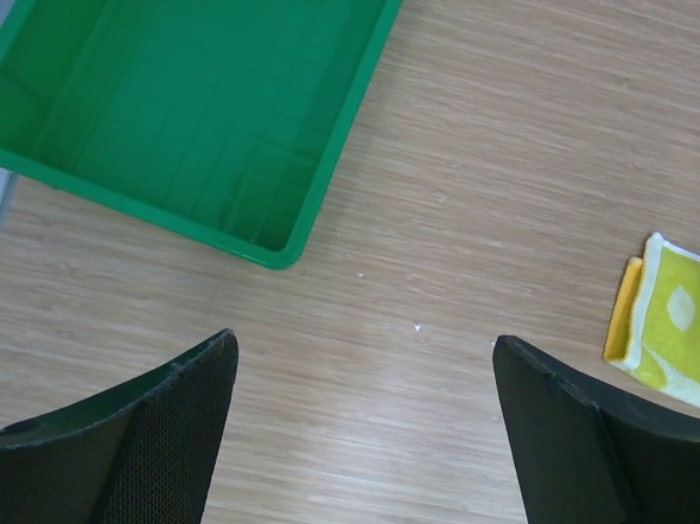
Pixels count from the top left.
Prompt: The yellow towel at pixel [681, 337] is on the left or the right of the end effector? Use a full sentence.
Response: Measured against the claw, the yellow towel at pixel [681, 337] lies right.

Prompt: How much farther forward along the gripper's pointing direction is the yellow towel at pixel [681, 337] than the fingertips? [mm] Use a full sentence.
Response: The axial distance from the jaws to the yellow towel at pixel [681, 337] is 143 mm.

